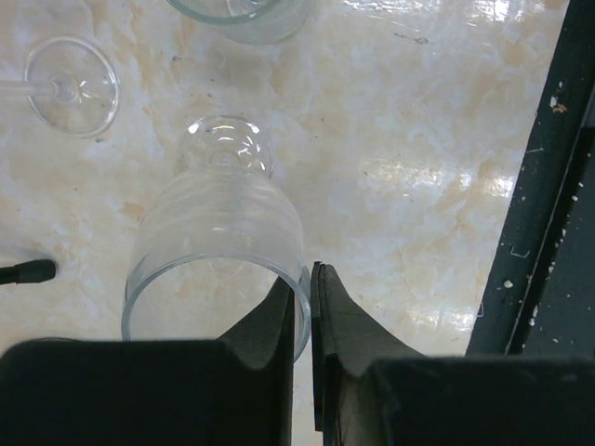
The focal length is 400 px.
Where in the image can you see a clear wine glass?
(220, 219)

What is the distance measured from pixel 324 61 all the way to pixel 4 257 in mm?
303

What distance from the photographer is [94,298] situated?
0.34 m

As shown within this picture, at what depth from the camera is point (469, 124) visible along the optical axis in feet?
0.88

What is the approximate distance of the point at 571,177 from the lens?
0.913 ft

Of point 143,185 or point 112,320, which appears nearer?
point 143,185

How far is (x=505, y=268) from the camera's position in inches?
11.93

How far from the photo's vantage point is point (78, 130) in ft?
0.97

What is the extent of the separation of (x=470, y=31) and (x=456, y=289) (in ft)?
0.60

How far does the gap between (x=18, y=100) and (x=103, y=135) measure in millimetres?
66

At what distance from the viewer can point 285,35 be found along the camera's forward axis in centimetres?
26.3

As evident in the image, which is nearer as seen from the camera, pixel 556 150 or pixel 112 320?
pixel 556 150

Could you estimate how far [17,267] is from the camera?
31.0 centimetres

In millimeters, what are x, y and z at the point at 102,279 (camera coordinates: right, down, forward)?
(-160, 46, 334)

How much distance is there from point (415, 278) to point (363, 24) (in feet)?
0.61

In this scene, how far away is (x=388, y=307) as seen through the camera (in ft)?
1.04

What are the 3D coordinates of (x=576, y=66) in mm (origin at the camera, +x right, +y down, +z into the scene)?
(189, -106, 263)

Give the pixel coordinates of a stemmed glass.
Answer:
[68, 88]
